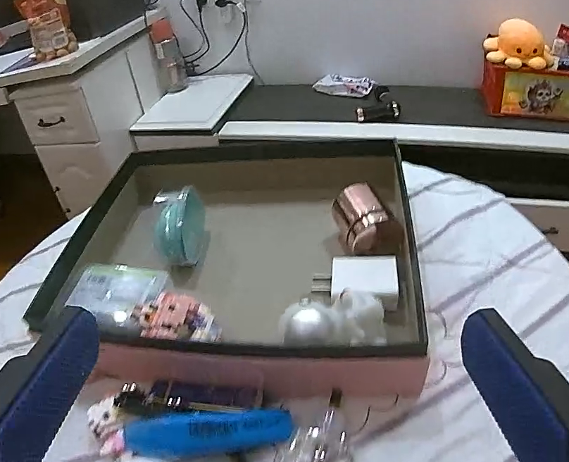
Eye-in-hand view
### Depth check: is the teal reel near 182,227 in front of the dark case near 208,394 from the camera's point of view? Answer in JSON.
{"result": false}

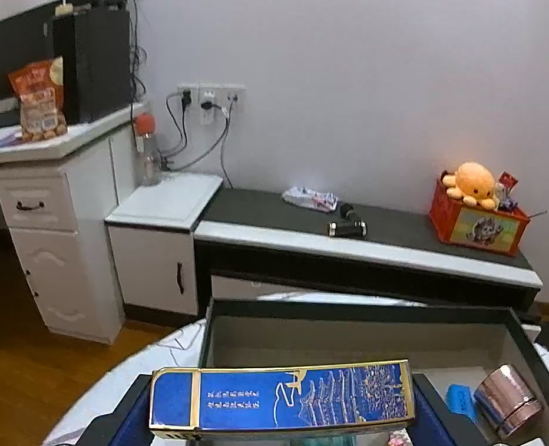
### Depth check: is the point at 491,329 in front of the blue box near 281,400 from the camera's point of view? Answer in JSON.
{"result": false}

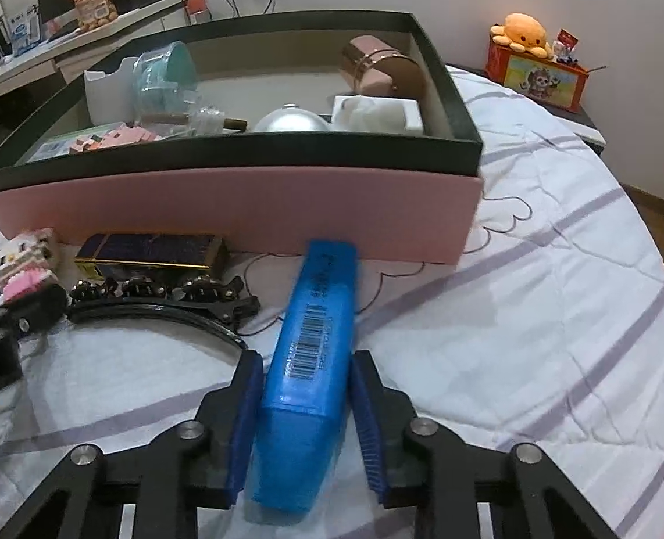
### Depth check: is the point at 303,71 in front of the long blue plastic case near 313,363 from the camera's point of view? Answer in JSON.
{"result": false}

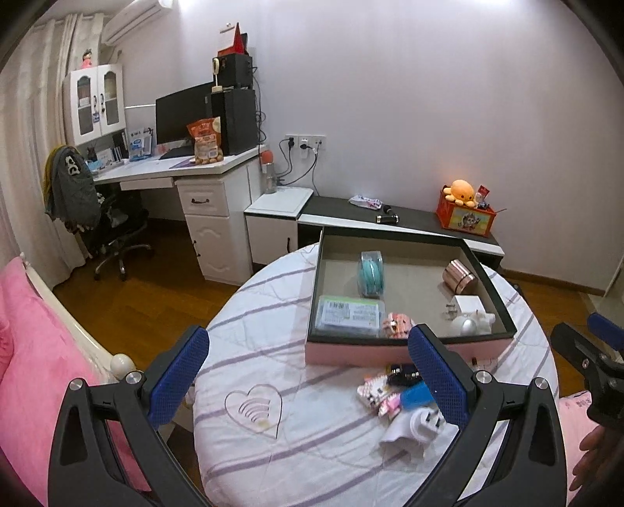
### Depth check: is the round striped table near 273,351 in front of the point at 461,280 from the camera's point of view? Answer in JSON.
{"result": true}

